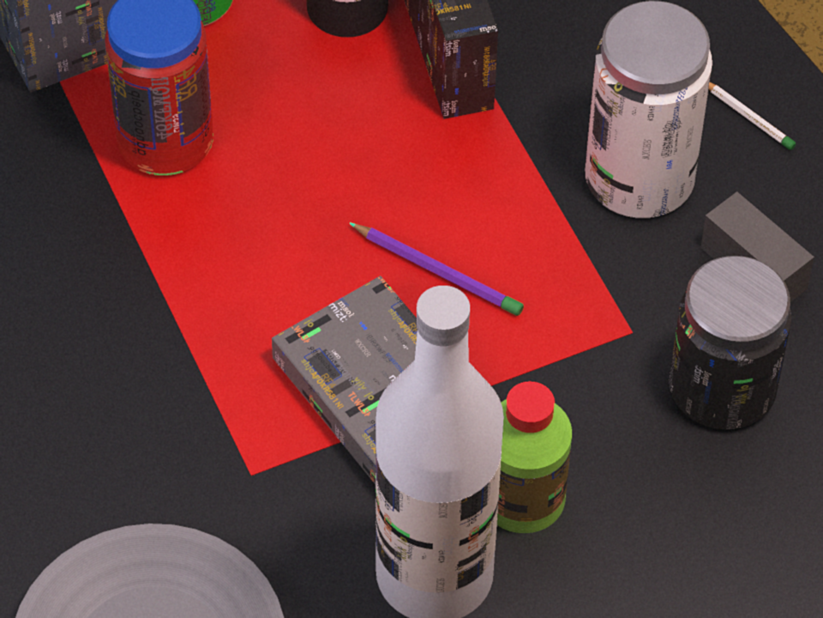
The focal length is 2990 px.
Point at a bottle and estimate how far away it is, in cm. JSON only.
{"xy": [532, 459], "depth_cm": 188.2}
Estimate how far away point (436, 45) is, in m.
2.11
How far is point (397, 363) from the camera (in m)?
1.99
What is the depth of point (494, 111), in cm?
214.7
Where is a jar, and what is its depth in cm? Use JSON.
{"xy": [730, 342], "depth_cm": 191.1}
